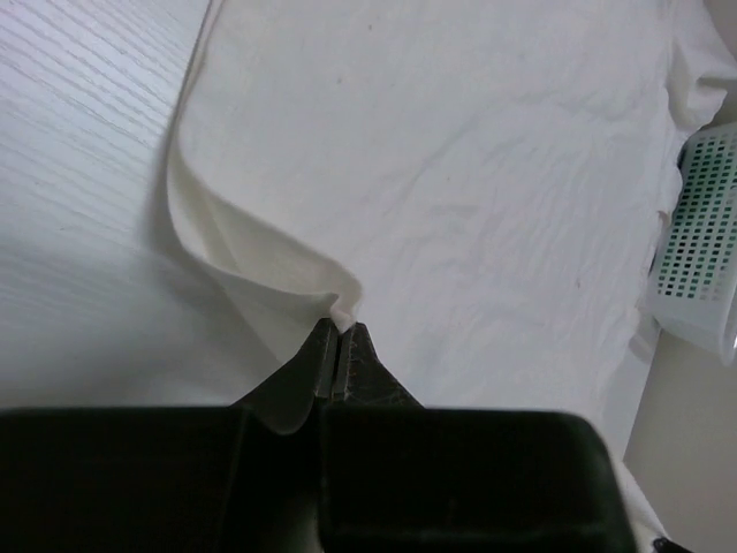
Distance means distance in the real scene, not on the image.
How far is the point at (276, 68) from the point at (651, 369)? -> 0.868m
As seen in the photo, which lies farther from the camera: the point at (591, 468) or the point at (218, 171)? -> the point at (218, 171)
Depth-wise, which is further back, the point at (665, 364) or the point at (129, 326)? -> the point at (665, 364)
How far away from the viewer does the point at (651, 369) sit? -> 0.802m
